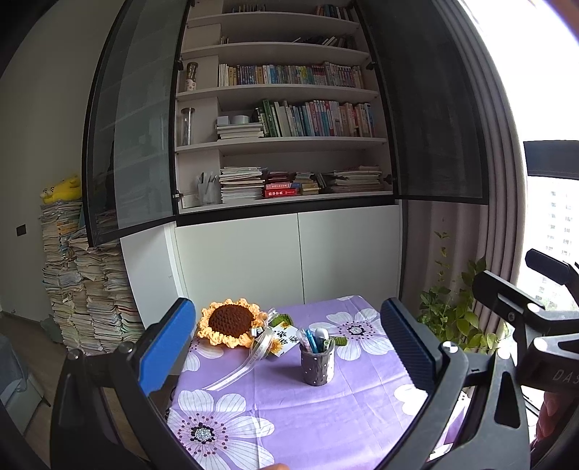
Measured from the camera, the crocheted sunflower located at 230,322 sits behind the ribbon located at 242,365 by 92 millimetres.
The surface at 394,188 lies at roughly 1008 millimetres from the camera.
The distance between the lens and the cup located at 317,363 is 383 millimetres.
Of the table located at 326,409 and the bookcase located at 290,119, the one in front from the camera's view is the table.
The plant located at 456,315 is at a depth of 637 millimetres.
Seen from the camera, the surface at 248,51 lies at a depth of 825 millimetres.
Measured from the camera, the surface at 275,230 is 919 millimetres away.
